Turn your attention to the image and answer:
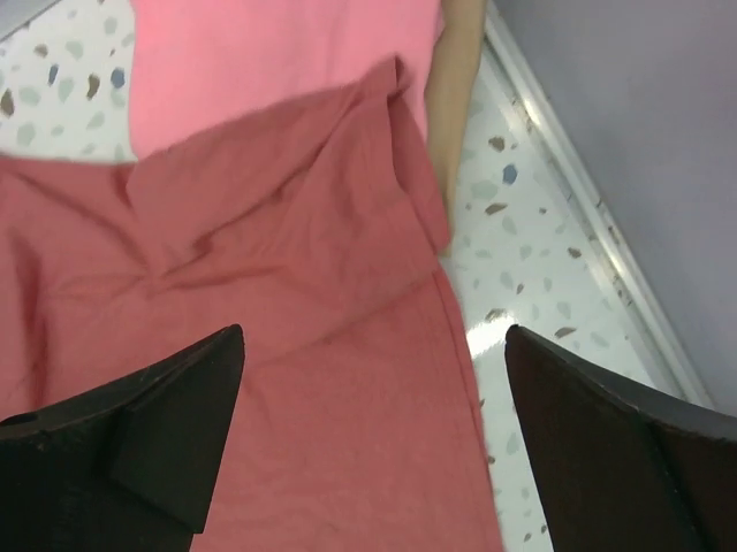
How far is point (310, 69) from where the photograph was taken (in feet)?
1.022

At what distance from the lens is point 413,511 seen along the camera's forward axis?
1.325 ft

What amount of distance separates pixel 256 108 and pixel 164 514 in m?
0.282

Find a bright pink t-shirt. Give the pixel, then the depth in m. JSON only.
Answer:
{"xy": [266, 59], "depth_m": 0.310}

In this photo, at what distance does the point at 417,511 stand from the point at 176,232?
0.315 metres

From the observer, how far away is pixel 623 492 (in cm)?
7.9

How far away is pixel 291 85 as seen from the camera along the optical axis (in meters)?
0.313

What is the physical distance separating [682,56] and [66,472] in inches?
12.58

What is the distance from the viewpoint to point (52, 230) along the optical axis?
378 millimetres

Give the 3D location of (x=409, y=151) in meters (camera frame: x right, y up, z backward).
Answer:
(0.022, 0.091, -0.311)

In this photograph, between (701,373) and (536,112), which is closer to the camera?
(536,112)

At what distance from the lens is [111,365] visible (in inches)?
15.45

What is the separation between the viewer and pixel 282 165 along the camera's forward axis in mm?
316

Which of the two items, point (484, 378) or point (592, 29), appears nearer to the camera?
point (592, 29)

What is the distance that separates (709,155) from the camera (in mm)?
269

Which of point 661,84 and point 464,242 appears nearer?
point 661,84

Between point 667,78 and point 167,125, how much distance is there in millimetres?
329

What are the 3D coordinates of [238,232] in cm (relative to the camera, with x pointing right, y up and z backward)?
(-10.9, 4.0, -35.7)
